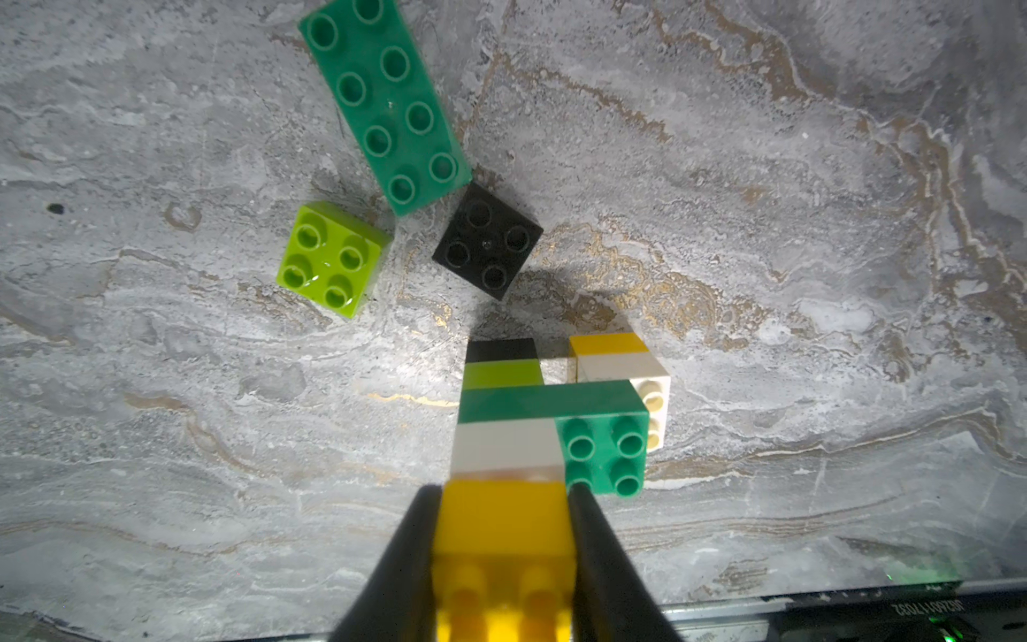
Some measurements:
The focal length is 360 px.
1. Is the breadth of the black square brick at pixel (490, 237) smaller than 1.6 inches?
Yes
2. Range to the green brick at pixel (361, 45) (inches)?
4.5 inches
